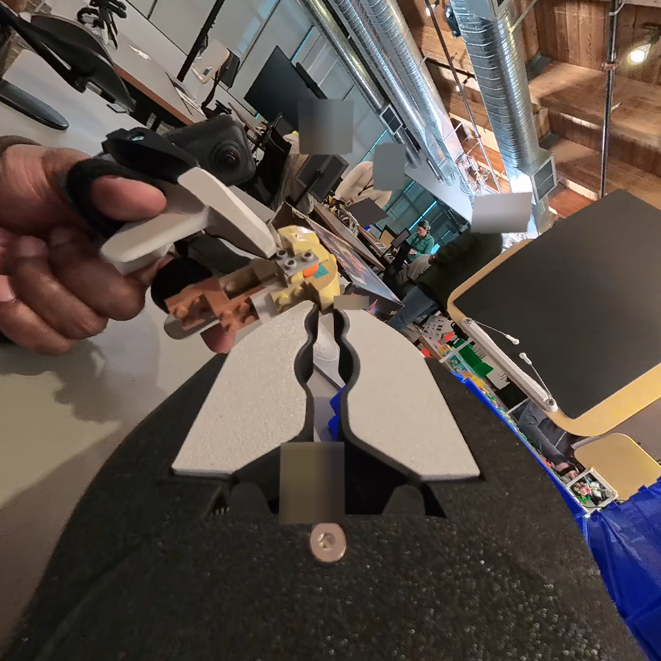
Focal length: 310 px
1. In this picture, how far from the camera is pixel (466,533)? Tell me briefly.
That's 5 cm.
2. What's the distance between pixel (552,94) and pixel (118,417)? Tell me briefly.
Best guess: 477 cm.
3. Pixel (6,632) closer than pixel (587,186)? True or false?
true
4. Check if pixel (552,94) is closer to camera than pixel (648,474). True or false?
false
5. Which is the far one, pixel (118,417) or pixel (432,4)? Tell me briefly.
Pixel (432,4), it's more distant.
6. Any idea how far pixel (432,4) is from pixel (6,632)? Tell me briefly.
573 cm
7. I'd like to know the distance between pixel (466,533) and pixel (648,474). Tell me briefly.
Approximately 197 cm.
